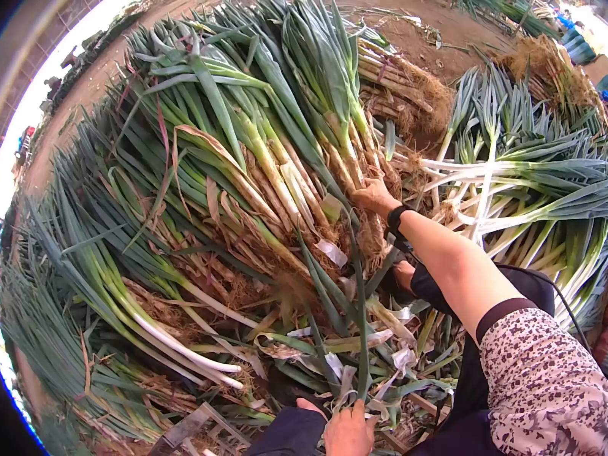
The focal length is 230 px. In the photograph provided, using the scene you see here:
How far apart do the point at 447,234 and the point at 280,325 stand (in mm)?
534

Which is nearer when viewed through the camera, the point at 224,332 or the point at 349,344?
the point at 349,344

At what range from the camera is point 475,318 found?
19.2cm

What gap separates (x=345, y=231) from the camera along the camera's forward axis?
599mm

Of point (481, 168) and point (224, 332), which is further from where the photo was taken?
point (224, 332)

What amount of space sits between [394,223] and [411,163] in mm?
319

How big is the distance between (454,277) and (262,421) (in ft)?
2.245

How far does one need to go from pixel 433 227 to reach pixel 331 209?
0.292 metres

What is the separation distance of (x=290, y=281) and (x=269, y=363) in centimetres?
27.2

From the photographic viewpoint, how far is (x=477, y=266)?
0.744 ft

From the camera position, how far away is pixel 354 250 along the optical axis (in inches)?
22.89

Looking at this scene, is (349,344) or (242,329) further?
(242,329)

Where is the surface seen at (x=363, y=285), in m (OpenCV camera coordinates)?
(0.149, 0.145, 0.564)

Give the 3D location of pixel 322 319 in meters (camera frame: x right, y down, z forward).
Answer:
(0.048, 0.251, 0.609)

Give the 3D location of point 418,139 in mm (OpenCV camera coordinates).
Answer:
(418, -335, 750)

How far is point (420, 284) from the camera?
1.715ft

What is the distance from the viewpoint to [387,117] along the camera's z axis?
0.747m

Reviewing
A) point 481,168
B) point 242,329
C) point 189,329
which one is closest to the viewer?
point 481,168

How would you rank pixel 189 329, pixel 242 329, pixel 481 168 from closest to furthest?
pixel 481 168, pixel 189 329, pixel 242 329

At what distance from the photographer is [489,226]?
529mm

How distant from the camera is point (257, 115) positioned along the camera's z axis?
52.2cm

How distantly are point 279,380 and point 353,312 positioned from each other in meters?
0.322

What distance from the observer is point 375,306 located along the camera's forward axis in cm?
59.7
